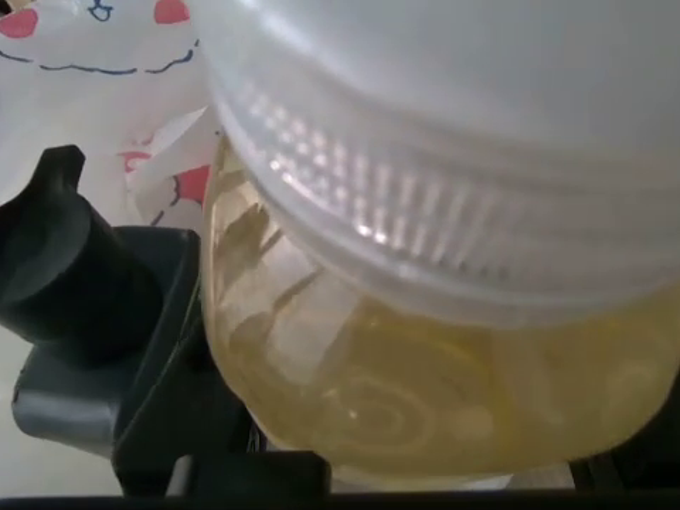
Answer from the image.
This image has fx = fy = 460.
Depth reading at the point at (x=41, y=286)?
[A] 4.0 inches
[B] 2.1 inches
A

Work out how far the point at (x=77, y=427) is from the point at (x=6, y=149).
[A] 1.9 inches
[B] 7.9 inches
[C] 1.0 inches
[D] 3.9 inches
D

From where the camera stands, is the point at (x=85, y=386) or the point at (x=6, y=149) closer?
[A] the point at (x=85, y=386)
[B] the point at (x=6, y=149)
A

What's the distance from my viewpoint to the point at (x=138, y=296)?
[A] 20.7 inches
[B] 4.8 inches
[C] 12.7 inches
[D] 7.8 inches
B

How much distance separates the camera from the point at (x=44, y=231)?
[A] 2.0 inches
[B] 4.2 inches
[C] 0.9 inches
B

